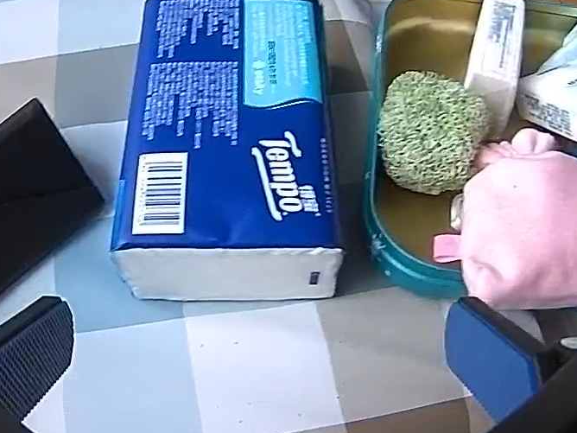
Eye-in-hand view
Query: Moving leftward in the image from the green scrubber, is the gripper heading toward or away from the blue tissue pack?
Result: toward
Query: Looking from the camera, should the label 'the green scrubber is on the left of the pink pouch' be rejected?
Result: no
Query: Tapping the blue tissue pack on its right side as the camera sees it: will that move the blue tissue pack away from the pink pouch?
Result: yes
